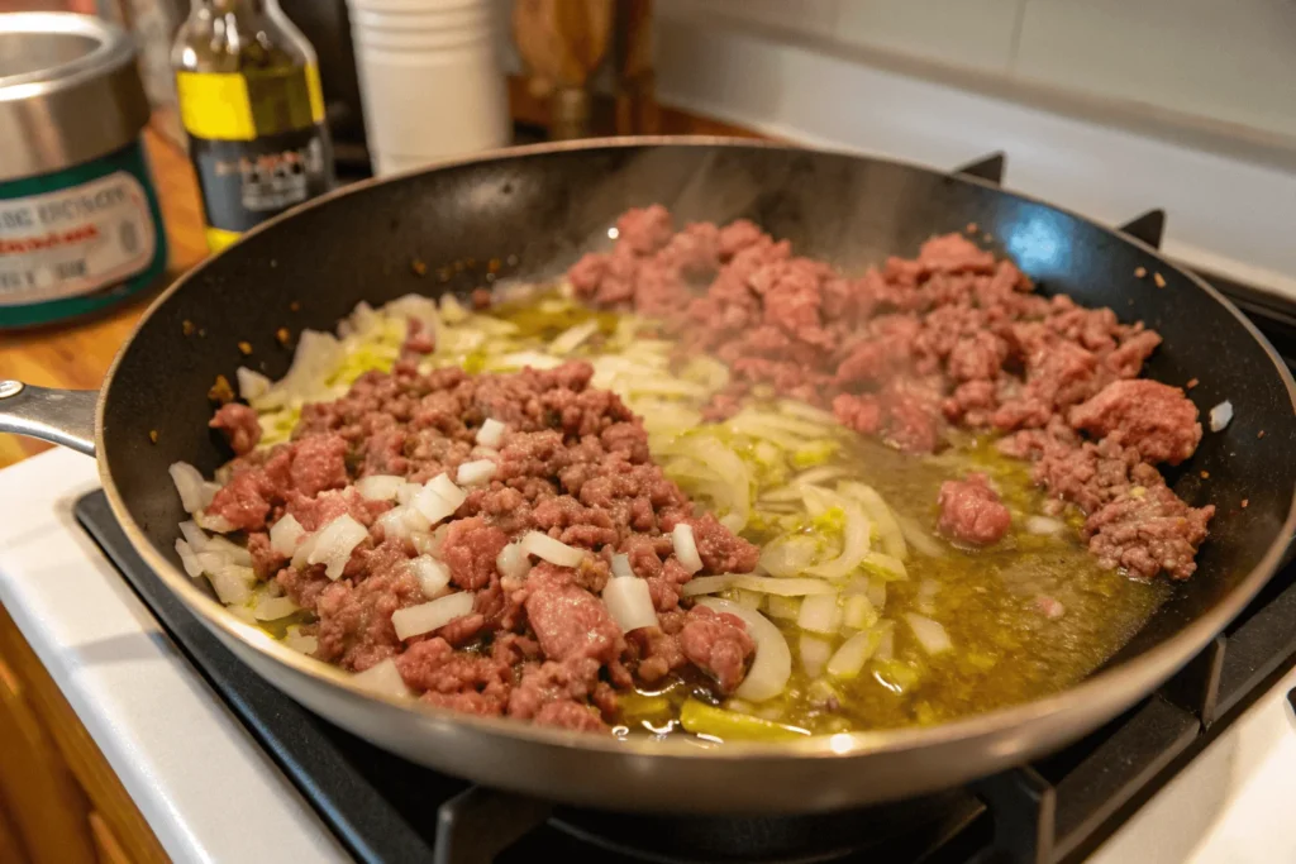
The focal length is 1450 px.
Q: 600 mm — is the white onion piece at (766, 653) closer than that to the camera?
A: yes
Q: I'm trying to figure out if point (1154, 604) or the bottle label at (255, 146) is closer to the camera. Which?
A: point (1154, 604)
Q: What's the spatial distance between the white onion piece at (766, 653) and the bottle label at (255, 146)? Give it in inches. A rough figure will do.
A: 11 in
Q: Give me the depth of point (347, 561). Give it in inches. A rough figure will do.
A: 15 in
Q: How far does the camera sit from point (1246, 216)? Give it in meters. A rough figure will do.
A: 0.49 m
